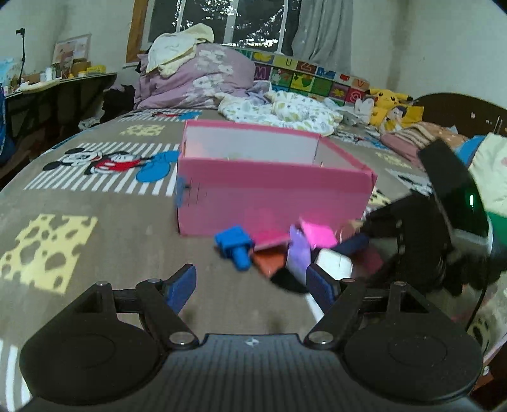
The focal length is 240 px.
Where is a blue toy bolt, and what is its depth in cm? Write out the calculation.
Position in the image: (236, 246)
Endpoints: (227, 229), (247, 269)
Size in the image = sqrt((247 - 227)**2 + (269 - 229)**2) = 45 px
Physical size ~ 5.1 cm
Distance from the camera = focal length * physical size / size in the image = 240 * 5.1 / 45 = 27.2 cm
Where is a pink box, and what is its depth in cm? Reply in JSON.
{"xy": [272, 193], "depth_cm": 29.2}
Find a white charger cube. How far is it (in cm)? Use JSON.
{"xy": [334, 263], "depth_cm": 25.3}
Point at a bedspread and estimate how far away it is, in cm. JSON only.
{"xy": [79, 196], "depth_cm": 32.5}
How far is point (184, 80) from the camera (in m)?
1.07
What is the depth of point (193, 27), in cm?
113.5
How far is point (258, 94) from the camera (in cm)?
122.4
